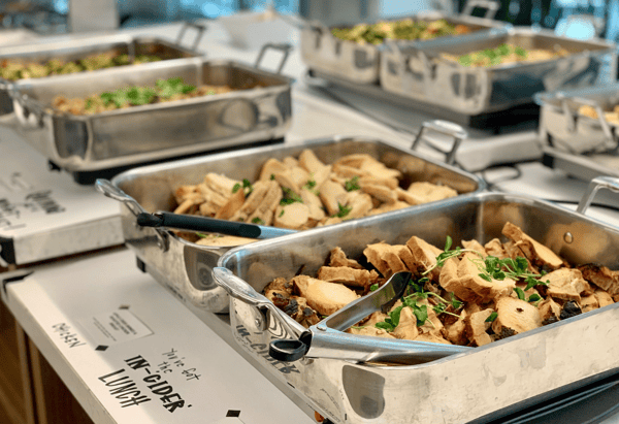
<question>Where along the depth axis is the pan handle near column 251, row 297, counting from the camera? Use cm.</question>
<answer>94 centimeters.</answer>
